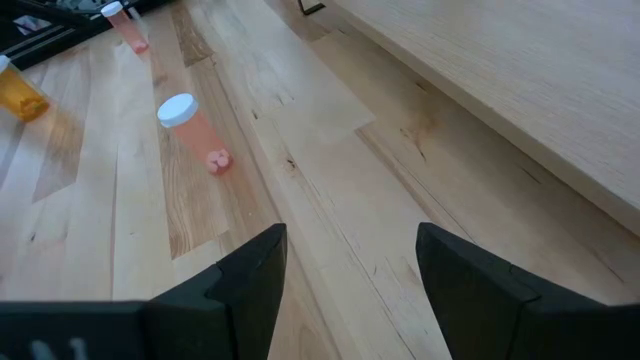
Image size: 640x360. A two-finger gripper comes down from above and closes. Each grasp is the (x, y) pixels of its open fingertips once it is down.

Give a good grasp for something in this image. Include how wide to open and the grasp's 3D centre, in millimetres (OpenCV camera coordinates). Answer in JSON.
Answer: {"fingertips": [[171, 157], [226, 119]], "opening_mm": 49, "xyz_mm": [-94, -32, 243]}

